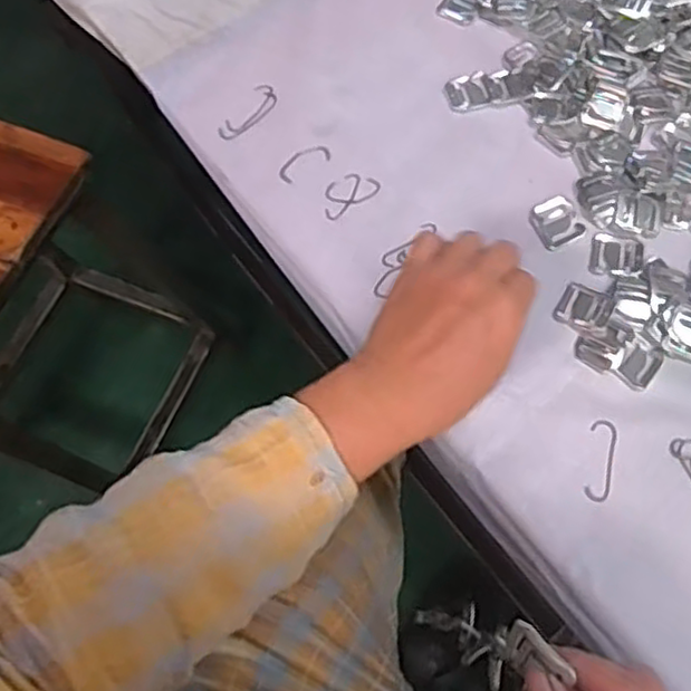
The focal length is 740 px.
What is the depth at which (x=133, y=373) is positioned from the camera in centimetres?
133.5

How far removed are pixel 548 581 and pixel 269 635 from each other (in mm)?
202

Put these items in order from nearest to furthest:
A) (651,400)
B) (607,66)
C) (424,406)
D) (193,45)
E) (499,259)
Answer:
(424,406) < (499,259) < (651,400) < (607,66) < (193,45)

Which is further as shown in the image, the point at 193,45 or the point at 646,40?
the point at 193,45

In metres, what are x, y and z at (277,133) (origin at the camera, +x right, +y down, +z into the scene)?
(-0.050, -0.160, 0.552)

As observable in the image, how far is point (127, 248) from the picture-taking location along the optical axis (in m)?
1.307

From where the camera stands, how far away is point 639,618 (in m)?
0.428

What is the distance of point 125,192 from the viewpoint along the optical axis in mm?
1275

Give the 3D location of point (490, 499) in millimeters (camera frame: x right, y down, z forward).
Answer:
(89, 91, 458)

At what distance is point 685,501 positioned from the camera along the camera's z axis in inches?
17.22

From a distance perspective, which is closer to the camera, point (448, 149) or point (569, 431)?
point (569, 431)

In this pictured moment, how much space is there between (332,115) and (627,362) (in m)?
0.280

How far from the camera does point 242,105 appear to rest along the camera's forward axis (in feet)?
1.844

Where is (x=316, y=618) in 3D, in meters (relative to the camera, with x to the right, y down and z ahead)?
(-0.016, 0.194, 0.585)

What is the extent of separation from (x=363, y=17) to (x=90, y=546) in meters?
0.432

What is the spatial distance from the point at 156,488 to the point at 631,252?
32.7 centimetres

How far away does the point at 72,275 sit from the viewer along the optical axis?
1259 mm

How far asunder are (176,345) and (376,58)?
0.866 metres

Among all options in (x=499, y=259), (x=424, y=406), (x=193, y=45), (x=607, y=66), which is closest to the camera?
(x=424, y=406)

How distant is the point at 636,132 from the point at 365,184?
0.667 feet

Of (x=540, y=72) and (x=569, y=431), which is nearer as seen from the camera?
(x=569, y=431)

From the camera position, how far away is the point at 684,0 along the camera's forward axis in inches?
19.91

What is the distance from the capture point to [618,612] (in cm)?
42.9
